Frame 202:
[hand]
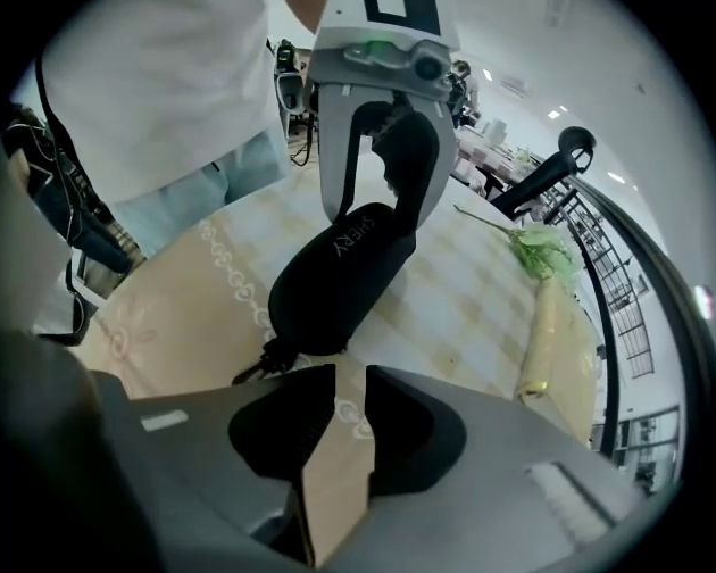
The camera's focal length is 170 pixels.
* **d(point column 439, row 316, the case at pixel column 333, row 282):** 0.12 m.
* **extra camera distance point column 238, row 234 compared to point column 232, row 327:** 0.04 m.
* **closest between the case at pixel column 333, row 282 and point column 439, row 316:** The case at pixel column 333, row 282.
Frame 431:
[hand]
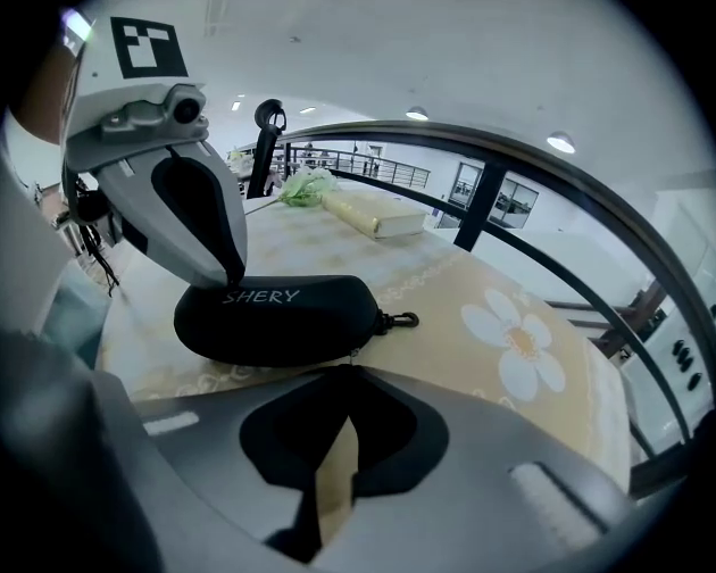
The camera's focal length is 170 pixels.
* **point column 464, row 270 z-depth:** 0.27 m.
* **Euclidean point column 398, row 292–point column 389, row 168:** 6.26 m.
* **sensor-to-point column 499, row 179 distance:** 0.31 m.
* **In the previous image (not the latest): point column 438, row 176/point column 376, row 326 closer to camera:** Point column 438, row 176.
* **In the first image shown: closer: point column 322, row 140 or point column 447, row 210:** Point column 322, row 140.
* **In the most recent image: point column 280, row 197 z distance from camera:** 0.37 m.
